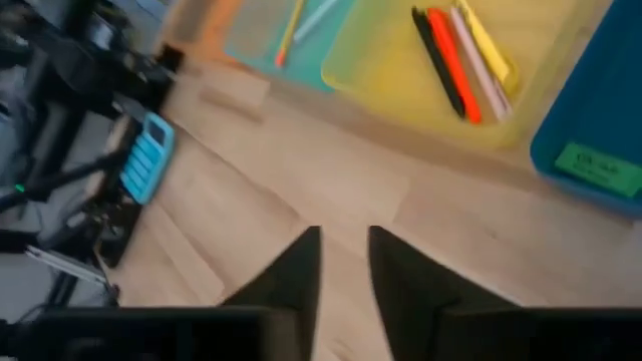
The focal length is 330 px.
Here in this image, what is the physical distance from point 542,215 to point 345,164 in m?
0.19

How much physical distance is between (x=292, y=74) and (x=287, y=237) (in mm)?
228

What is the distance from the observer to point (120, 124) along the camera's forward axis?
767 millimetres

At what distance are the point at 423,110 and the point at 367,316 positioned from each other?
0.21 m

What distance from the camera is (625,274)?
213 mm

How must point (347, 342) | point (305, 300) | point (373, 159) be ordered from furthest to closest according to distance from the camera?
1. point (373, 159)
2. point (347, 342)
3. point (305, 300)

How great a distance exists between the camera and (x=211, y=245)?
470 millimetres

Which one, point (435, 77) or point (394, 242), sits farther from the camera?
point (435, 77)

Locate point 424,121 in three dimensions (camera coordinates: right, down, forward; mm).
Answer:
(104, -59, 322)

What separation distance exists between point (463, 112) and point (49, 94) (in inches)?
45.11

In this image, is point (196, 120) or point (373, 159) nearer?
point (373, 159)

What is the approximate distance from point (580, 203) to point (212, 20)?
670 mm

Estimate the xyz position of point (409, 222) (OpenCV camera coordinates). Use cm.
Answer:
(8.4, 3.8, 30.6)

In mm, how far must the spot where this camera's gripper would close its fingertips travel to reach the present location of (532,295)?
206

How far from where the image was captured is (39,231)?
0.60 m

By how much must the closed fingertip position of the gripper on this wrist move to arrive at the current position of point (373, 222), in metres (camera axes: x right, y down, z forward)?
(0.043, 0.022, 0.219)

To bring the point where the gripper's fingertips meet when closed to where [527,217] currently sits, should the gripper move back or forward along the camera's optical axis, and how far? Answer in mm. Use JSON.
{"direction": "forward", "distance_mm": 143}

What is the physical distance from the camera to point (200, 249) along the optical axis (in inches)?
19.01

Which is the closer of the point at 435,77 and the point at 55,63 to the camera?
the point at 435,77

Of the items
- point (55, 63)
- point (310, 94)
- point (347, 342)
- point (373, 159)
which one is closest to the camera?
point (347, 342)

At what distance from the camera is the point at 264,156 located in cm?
45.1

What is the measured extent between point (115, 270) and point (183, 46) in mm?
456

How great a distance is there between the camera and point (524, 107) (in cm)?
27.3

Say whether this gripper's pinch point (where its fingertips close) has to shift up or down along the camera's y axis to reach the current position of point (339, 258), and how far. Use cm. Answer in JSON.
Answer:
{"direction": "down", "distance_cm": 6.2}

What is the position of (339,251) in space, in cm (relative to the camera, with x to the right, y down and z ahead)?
(2.0, 7.3, 34.3)

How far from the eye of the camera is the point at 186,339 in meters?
0.03

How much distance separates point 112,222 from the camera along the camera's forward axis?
0.60 meters
